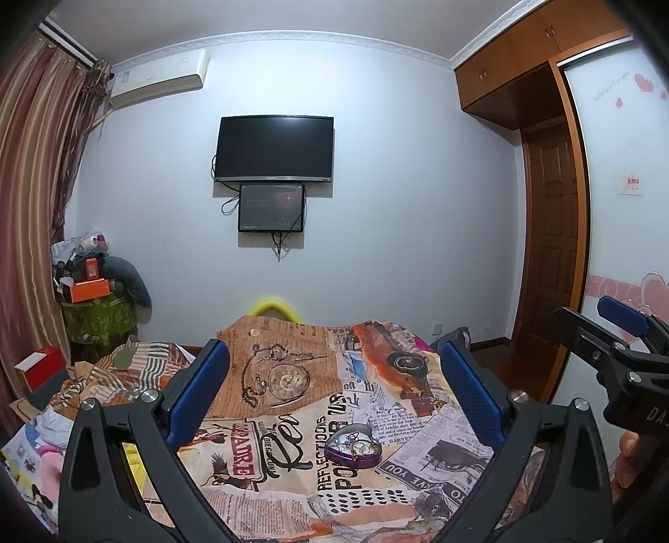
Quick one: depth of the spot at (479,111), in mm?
Estimated at 1561 mm.
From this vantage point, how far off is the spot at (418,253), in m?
The spot at (418,253) sits about 1.735 m away.
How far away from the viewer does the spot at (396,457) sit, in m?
Close to 0.369 m.
